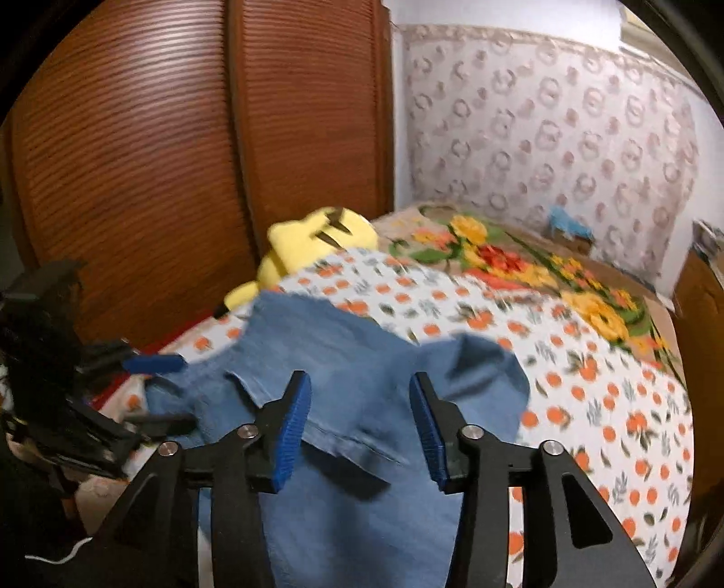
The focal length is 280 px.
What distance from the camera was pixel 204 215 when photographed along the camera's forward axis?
734 millimetres

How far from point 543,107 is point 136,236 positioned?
7.196 ft

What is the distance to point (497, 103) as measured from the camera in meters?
1.363

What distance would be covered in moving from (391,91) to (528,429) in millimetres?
1480

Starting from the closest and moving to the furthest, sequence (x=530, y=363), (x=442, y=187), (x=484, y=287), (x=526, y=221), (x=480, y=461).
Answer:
(x=480, y=461), (x=530, y=363), (x=484, y=287), (x=526, y=221), (x=442, y=187)

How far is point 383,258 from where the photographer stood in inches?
20.80

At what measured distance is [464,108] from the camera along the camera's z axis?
153.0cm

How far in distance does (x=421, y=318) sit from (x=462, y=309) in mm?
68

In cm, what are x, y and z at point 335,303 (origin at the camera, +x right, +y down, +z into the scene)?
(-3.7, -0.9, 43.0)

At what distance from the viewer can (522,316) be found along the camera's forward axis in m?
0.384

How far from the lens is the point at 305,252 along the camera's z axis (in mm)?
730

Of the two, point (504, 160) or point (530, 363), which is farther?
point (504, 160)

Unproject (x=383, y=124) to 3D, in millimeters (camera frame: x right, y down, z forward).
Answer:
(106, -855, 1106)

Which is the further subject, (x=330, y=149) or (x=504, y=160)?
(x=504, y=160)

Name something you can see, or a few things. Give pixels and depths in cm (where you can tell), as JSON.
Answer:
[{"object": "floral blanket", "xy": [543, 267], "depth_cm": 99.8}, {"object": "pants", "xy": [343, 362]}, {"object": "brown slatted wardrobe", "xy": [158, 158], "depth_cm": 54.3}]

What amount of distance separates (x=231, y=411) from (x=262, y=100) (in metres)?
0.891

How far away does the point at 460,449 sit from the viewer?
0.074 meters

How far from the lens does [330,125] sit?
36.15 inches
